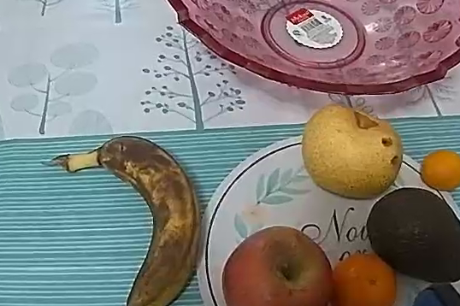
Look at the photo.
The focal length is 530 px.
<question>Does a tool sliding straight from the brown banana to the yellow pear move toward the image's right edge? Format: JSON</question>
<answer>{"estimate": "yes"}</answer>
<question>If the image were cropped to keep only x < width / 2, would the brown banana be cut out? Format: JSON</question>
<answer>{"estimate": "no"}</answer>
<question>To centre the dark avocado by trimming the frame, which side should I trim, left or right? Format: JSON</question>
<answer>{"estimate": "left"}</answer>
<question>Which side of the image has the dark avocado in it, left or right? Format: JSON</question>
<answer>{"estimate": "right"}</answer>
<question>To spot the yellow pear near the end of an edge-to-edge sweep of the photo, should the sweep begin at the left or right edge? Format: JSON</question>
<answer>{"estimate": "left"}</answer>
